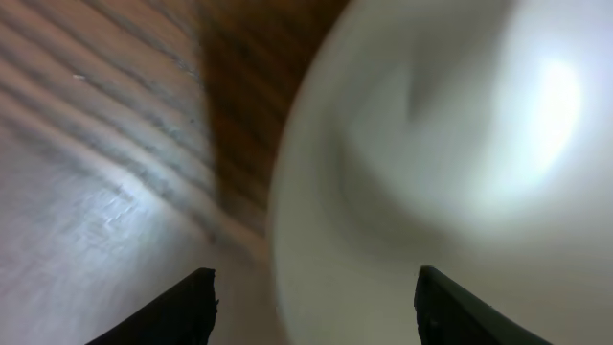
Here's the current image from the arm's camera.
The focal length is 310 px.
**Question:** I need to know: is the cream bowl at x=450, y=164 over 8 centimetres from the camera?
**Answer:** Yes

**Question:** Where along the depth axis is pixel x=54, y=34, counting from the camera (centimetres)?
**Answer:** It's 9.3 centimetres away.

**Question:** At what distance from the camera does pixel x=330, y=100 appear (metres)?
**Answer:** It's 0.118 metres away.

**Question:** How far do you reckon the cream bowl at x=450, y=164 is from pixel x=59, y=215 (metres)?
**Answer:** My estimate is 0.155 metres.

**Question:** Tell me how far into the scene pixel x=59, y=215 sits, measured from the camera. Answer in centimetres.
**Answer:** 11.3 centimetres from the camera.

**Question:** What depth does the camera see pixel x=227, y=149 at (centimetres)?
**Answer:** 11.8 centimetres, roughly.

